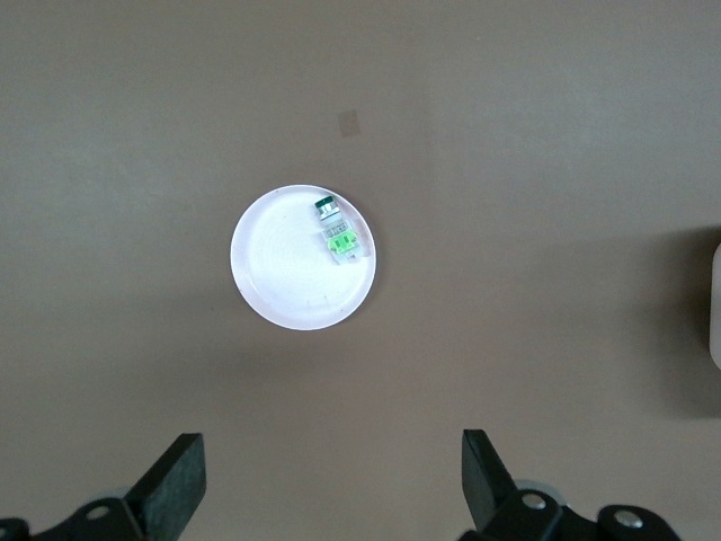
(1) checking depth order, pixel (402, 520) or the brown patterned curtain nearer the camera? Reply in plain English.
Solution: This photo doesn't show any brown patterned curtain.
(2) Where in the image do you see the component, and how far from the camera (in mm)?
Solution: (337, 234), 533 mm
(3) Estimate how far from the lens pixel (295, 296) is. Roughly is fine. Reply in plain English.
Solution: The picture puts pixel (295, 296) at a depth of 574 mm.
